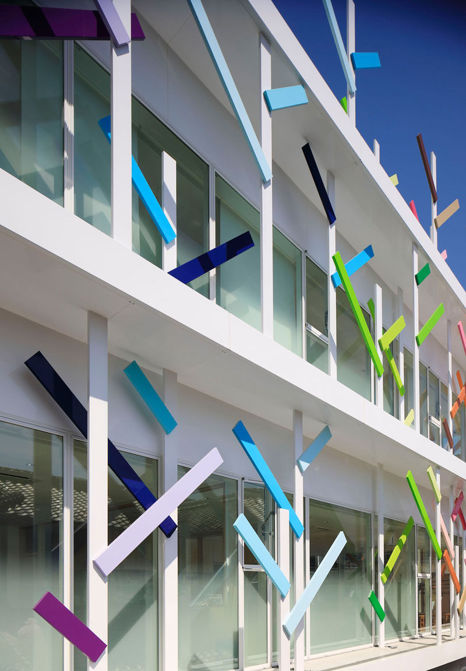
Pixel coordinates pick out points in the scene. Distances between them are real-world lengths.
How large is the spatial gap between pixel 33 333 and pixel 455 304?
11175 millimetres

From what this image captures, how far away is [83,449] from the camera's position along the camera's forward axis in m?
5.90

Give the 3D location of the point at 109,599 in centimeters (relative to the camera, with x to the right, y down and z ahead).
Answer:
(-108, 230, 592)

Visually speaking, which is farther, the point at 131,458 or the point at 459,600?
the point at 459,600

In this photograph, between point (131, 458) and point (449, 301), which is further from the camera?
point (449, 301)

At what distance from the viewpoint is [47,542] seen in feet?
17.7

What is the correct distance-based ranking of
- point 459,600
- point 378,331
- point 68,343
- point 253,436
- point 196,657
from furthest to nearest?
point 459,600, point 378,331, point 253,436, point 196,657, point 68,343

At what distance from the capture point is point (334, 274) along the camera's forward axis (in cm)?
919

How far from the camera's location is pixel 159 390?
23.0ft

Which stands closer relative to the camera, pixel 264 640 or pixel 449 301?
pixel 264 640

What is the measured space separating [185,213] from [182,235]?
0.97 feet

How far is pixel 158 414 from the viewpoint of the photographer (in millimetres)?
6699

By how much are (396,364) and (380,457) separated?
8.26 ft

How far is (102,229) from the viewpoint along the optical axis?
585 cm

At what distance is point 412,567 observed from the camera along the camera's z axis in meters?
13.7

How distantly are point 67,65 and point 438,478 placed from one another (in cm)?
1032

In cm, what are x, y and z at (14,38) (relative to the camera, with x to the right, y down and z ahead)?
(-155, -211, 480)

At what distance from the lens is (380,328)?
10516 millimetres

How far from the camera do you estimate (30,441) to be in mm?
5445

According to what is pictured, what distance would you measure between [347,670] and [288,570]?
1.94m

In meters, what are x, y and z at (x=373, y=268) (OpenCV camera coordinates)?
(2.66, -1.27, 12.80)

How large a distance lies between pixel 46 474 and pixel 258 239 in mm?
4293

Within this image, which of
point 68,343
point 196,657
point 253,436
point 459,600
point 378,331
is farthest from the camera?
point 459,600
